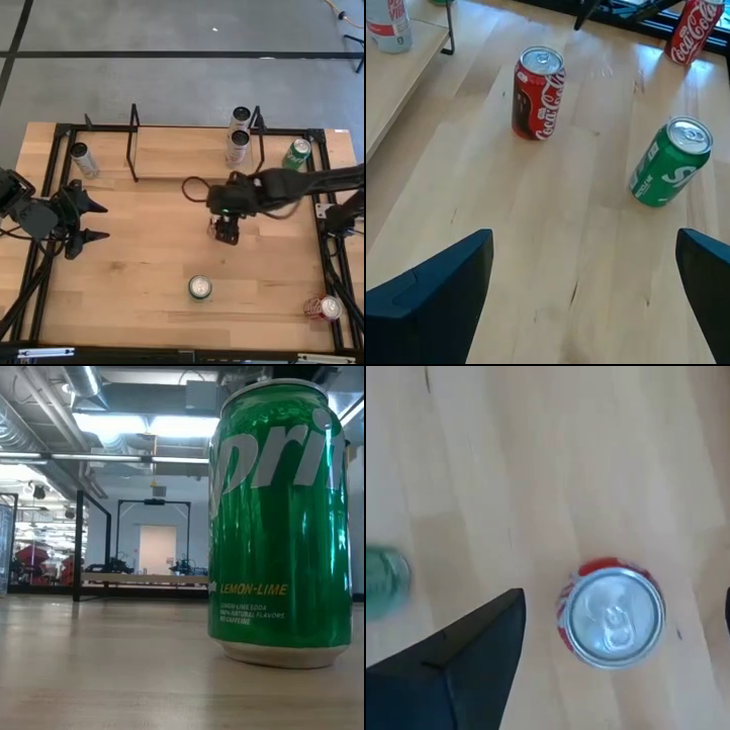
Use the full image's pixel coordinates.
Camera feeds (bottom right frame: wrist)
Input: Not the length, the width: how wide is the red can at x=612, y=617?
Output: roughly 0.056 metres
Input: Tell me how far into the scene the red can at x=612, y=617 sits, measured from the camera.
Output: roughly 0.174 metres
